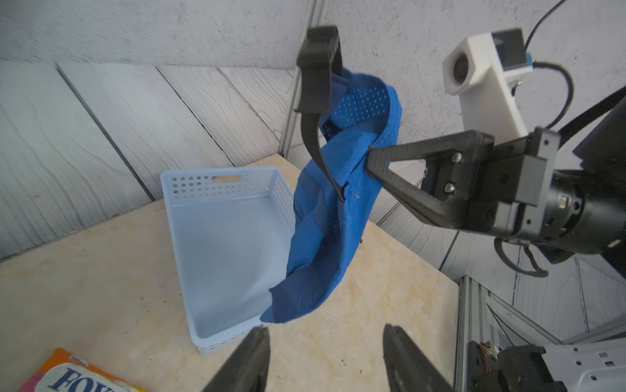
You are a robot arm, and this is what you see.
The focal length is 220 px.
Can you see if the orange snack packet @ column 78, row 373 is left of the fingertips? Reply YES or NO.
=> YES
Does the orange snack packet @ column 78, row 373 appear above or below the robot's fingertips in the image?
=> below
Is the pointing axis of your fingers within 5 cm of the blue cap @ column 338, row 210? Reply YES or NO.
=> YES
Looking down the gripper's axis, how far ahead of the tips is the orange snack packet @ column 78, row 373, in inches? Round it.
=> 3 in
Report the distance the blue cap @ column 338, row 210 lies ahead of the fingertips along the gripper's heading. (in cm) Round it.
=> 8 cm
